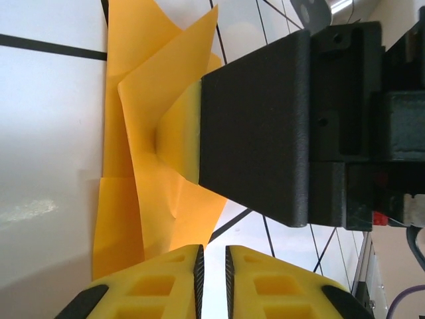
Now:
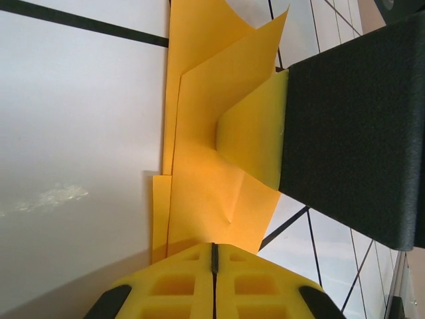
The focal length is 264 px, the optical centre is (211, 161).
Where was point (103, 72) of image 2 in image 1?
[41, 86]
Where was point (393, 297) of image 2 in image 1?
[358, 282]
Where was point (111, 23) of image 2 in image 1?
[47, 42]
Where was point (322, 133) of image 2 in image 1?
[231, 134]
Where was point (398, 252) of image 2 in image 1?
[363, 241]
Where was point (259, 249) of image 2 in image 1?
[210, 241]
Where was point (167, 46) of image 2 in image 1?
[105, 60]
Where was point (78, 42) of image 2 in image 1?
[14, 61]
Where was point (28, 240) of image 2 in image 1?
out of view
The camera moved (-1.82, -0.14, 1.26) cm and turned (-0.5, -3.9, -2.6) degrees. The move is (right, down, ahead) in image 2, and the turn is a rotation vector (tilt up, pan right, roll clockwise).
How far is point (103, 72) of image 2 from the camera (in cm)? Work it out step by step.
In image 1: (41, 86)
Lens distortion: small
Without the rotation = (41, 86) rotated by (0.5, 3.9, 2.6) degrees = (68, 80)
Parallax in x = 68 - 103 = -35 px
Pixels from centre = 68 - 211 = -143 px
Depth = (focal length * move right - pixels from centre * move ahead) / parallax = (264 * (-1.82) - (-143) * 1.26) / (-35) = (-480.48 - (-180.18)) / (-35) = -300.3 / (-35) = 8.6 cm
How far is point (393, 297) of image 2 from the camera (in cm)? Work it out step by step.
In image 1: (358, 282)
Lens distortion: small
Without the rotation = (358, 282) rotated by (0.5, 3.9, 2.6) degrees = (376, 291)
Parallax in x = 376 - 393 = -17 px
Pixels from centre = 376 - 211 = 165 px
Depth = (focal length * move right - pixels from centre * move ahead) / parallax = (264 * (-1.82) - 165 * 1.26) / (-17) = (-480.48 - 207.9) / (-17) = -688.38 / (-17) = 40.5 cm
